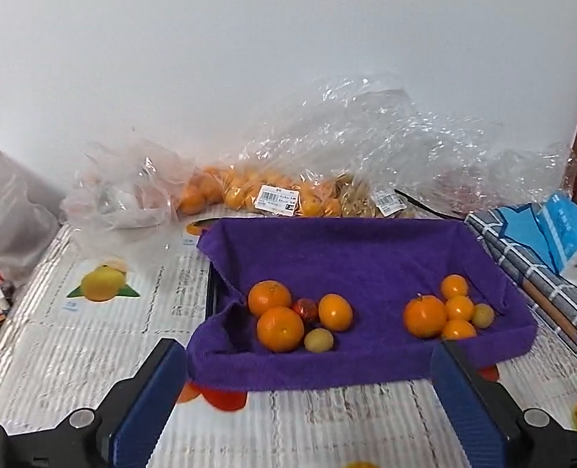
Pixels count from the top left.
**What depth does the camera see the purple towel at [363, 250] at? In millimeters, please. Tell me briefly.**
456 mm.

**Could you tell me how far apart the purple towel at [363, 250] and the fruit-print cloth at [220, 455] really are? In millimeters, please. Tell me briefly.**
That's roughly 304 mm.

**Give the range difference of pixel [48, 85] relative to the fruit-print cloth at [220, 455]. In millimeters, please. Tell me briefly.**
About 245 mm further away.

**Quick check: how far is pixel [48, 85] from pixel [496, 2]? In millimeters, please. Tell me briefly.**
Approximately 772 mm.

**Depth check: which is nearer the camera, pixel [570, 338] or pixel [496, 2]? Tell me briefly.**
Pixel [570, 338] is closer.

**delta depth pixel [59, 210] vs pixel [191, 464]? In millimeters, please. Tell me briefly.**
About 382 mm further away.

